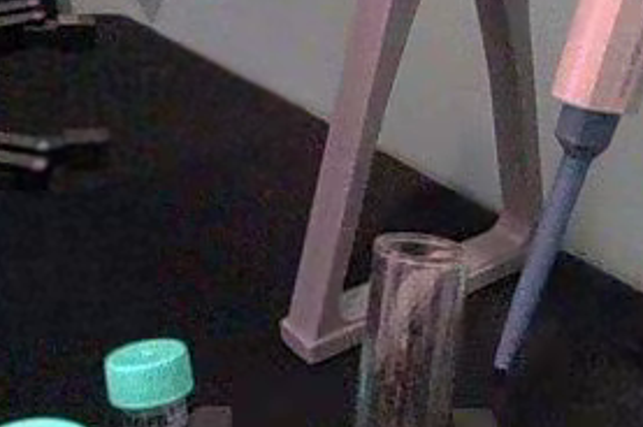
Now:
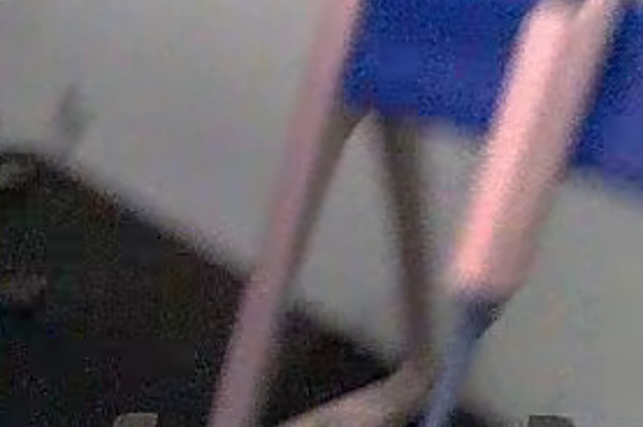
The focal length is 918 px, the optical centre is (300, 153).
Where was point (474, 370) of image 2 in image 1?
[580, 214]
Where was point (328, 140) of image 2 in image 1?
out of view
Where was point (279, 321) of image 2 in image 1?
[366, 161]
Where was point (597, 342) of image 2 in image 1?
out of view
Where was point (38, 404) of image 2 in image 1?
[120, 258]
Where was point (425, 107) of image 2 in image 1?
out of view
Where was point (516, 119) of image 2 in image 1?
out of view
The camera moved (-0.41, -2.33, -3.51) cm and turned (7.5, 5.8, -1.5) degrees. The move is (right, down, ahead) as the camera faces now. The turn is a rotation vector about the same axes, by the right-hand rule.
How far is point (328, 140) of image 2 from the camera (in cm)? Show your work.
In image 1: out of view, so can't triangulate
Estimated depth: about 41.4 cm
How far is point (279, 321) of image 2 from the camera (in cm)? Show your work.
In image 1: (366, 161)
Lens distortion: small
Corrected for the turn = (366, 161) rotated by (-7.5, -5.8, 1.5) degrees = (271, 282)
Parallax in y = 282 - 321 = -39 px
Pixels from centre = 282 - 153 = 129 px
Depth = (focal length * move down - pixels from centre * move ahead) / parallax = (918 * (-2.33) - 129 * (-3.51)) / (-39) = (-2138.94 - (-452.79)) / (-39) = -1686.15 / (-39) = 43.2 cm
